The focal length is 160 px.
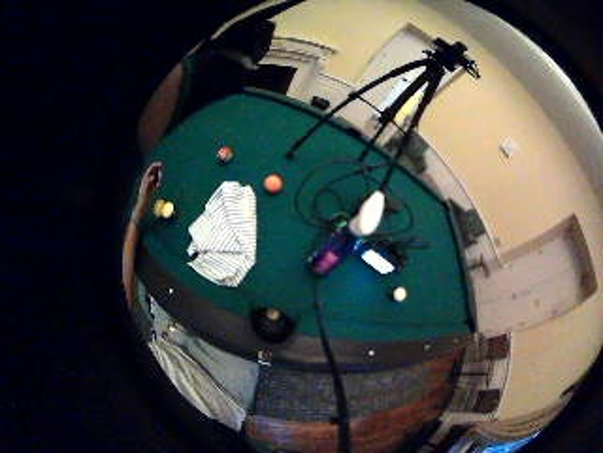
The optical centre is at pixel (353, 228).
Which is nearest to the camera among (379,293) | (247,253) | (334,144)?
(247,253)

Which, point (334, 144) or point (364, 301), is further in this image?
point (334, 144)

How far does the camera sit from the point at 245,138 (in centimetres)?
51.9

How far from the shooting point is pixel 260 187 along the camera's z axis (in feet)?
1.469

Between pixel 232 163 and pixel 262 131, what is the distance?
0.288 meters

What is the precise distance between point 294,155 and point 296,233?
1.215 feet

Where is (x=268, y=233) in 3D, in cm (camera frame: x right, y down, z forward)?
(-24.3, 1.3, 39.7)

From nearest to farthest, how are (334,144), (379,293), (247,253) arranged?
(247,253) < (379,293) < (334,144)

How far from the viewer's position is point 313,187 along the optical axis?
1.812ft

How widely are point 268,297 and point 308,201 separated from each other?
0.331 metres

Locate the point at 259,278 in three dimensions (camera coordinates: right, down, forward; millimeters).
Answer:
(-239, 126, 330)

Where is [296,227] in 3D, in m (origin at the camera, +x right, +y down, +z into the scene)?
(-0.172, -0.003, 0.448)

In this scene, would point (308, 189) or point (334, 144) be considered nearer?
point (308, 189)

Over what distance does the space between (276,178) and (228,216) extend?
0.195 meters

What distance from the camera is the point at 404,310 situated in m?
0.470

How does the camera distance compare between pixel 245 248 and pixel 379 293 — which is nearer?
pixel 245 248

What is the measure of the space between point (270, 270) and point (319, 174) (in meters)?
0.420

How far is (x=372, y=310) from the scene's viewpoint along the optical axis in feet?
1.391

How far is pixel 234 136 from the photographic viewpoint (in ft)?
1.607

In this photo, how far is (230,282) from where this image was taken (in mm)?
283

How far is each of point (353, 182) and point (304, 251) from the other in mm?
395

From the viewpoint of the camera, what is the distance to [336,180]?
61.5cm

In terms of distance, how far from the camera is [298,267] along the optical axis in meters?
0.395
